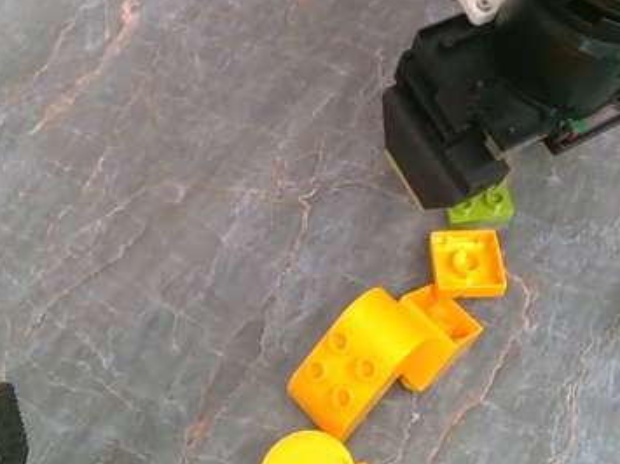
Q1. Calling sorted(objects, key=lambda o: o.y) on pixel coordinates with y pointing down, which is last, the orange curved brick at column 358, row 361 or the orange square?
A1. the orange curved brick

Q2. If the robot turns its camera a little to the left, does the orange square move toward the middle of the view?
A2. no

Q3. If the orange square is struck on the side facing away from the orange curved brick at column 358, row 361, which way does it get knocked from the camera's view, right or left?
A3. left

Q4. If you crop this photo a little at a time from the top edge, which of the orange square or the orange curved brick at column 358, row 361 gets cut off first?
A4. the orange square

